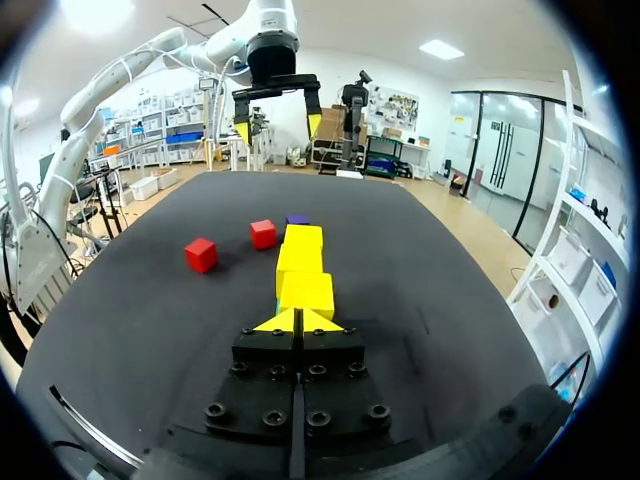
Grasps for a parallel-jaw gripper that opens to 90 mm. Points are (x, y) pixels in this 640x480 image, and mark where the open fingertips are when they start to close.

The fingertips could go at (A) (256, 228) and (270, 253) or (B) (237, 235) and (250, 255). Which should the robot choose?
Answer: A

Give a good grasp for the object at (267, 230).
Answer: [[245, 243], [279, 236]]

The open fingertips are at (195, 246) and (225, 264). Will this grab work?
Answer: Yes

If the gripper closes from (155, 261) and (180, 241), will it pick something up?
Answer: No

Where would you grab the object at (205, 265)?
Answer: [[185, 273], [217, 247]]

